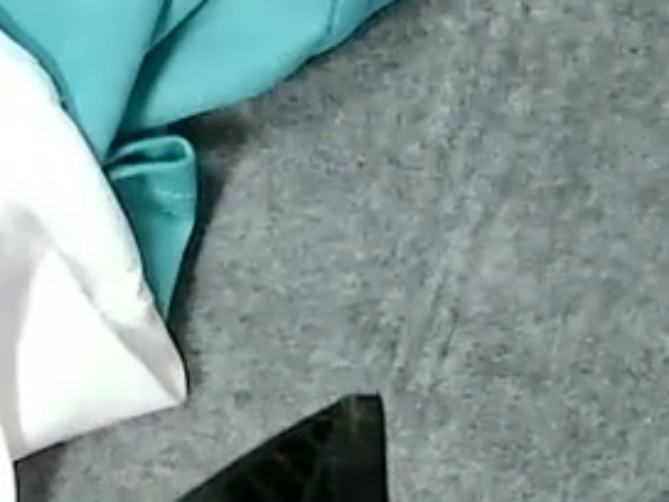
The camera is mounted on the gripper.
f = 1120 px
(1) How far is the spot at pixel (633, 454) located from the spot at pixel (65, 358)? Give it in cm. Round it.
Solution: About 14 cm, straight-line.
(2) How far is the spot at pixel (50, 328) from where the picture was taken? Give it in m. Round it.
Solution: 0.26 m, roughly.
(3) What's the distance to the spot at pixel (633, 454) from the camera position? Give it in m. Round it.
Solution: 0.26 m.
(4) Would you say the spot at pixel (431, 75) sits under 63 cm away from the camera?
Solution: Yes.
